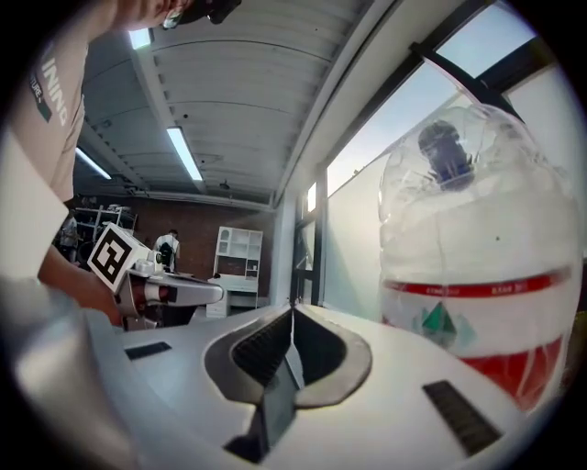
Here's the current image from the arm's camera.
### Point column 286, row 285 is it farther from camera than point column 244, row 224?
no

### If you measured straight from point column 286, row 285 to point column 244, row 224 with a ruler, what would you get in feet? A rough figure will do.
6 feet

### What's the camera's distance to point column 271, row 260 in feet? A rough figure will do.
11 feet

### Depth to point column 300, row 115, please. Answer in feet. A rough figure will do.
5 feet

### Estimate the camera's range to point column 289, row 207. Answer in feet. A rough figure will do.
9 feet

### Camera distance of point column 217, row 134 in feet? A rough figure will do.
5 feet

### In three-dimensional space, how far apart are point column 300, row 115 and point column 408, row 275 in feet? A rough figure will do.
7 feet

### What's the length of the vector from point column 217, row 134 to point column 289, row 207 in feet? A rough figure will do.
6 feet

